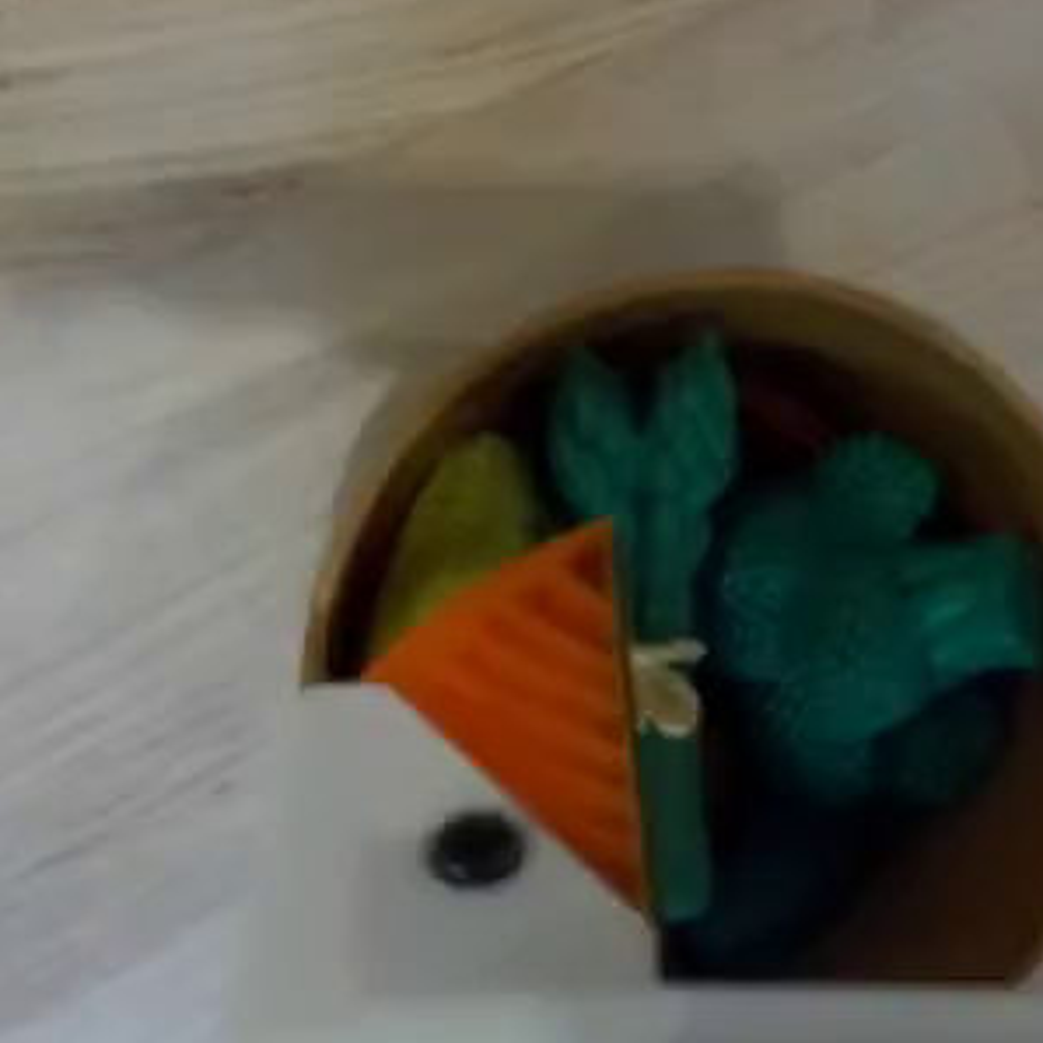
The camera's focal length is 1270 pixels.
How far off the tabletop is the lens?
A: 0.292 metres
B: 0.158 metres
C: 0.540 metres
A: 0.292 metres
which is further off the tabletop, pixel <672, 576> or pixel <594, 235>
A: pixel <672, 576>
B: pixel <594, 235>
A: pixel <672, 576>
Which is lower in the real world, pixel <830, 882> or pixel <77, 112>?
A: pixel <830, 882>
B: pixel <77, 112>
B: pixel <77, 112>
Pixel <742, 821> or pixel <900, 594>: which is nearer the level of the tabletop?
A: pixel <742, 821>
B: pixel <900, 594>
A: pixel <742, 821>
